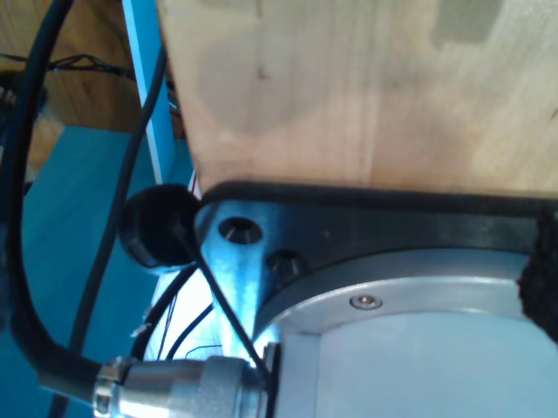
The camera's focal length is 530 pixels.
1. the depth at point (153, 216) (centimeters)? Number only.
14.9
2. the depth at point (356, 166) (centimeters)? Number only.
12.7
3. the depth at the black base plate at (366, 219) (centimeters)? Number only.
13.3
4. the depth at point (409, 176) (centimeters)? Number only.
12.8
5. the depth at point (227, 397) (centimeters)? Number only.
14.7
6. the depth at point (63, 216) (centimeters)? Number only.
109.6
